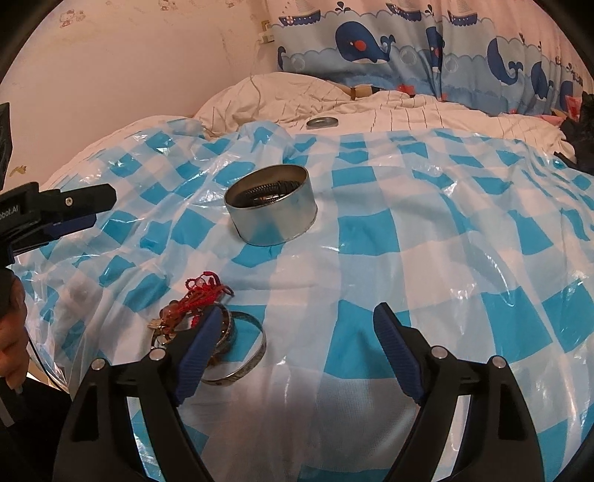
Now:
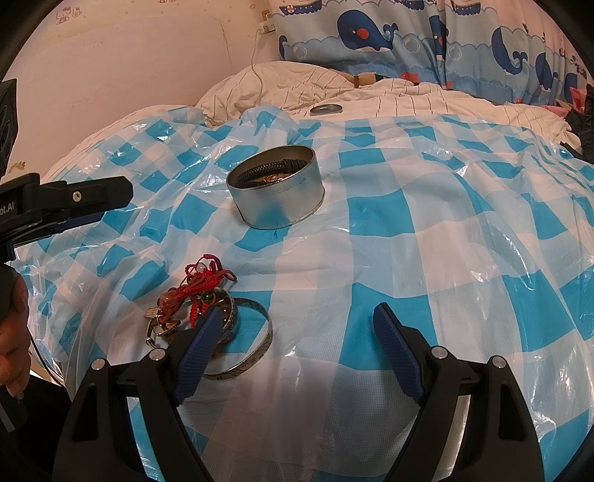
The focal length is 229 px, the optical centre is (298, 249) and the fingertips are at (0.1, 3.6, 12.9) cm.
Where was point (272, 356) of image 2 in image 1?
[265, 364]
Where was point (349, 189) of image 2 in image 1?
[340, 208]
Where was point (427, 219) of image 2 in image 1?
[412, 239]
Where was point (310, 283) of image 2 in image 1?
[301, 299]
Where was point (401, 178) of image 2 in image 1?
[389, 198]
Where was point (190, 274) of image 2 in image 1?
[190, 289]
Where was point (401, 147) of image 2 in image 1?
[392, 165]
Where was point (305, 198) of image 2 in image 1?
[298, 216]
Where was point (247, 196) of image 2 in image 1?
[244, 215]
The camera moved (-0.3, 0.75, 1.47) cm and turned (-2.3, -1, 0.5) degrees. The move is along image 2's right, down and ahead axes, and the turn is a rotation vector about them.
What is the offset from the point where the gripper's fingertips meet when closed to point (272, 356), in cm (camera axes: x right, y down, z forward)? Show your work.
Same point in image 1: (265, 364)
Lens distortion: too large to triangulate
Depth ≈ 11.4 cm
Right of the camera ≈ -1.4 cm
Down from the camera ≈ 5.8 cm
Offset = (right, down, depth) - fingertips = (-1.4, 5.8, 11.4) - (0.1, 3.6, 12.9) = (-1.5, 2.2, -1.5) cm
Between the fingers? maybe
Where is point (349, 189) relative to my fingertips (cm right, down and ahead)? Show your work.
Same point in image 1: (340, 208)
Lens distortion: small
With the camera's turn undone = (340, 208) rotated by (2.3, 1, -0.5) degrees = (344, 198)
Disparity in y = 198 - 189 = 9 px, too small to triangulate
Depth ≈ 22.6 cm
Right of the camera ≈ 5.3 cm
Down from the camera ≈ -6.1 cm
Offset = (right, down, depth) - fingertips = (5.3, -6.1, 22.6) - (0.1, 3.6, 12.9) = (5.2, -9.7, 9.7) cm
Between the fingers? no
